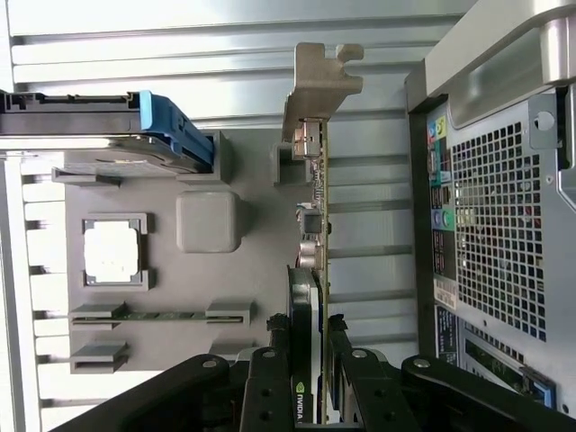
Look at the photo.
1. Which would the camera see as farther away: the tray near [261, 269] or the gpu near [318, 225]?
It's the tray.
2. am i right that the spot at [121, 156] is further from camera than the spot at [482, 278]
no
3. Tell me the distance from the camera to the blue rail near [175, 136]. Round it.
Looks like 17 centimetres.
